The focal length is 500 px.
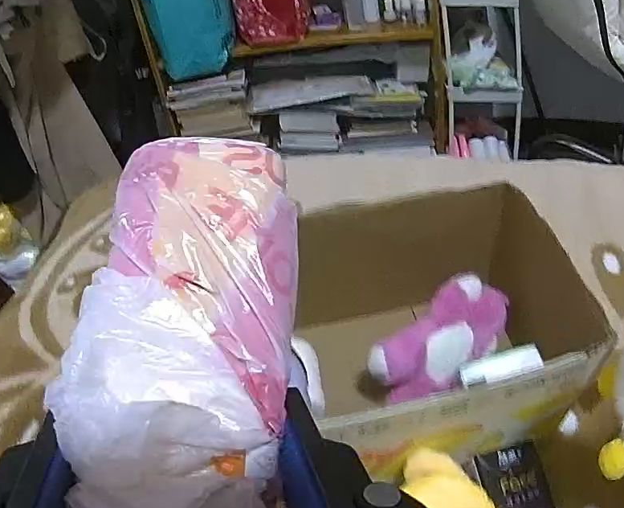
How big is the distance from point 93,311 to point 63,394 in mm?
21

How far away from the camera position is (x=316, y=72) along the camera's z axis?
1172 mm

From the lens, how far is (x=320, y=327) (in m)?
0.386

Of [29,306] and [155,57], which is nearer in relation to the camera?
[29,306]

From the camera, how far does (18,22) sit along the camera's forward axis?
841 mm

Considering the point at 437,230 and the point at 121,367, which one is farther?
the point at 437,230

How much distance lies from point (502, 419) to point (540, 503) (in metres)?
0.067

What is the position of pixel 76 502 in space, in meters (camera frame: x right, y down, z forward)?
(-0.045, 0.051, 0.082)

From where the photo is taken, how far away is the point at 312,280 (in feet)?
1.154

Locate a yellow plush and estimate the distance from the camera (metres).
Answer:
[450, 489], 0.233 metres

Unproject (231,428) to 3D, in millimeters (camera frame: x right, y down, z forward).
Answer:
(-15, 34, 91)

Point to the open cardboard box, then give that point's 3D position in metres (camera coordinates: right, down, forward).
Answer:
(554, 249), at (0.156, -0.004, 0.289)

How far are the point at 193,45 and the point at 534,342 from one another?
3.138 feet

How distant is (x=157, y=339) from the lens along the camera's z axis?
0.098m

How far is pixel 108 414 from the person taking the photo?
0.085 m

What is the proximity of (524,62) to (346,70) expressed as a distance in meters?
0.583

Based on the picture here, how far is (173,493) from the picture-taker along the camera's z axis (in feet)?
0.280

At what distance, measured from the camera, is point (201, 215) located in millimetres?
117

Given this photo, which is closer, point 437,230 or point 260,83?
point 437,230

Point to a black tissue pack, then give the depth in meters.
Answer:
(517,473), 0.269 meters
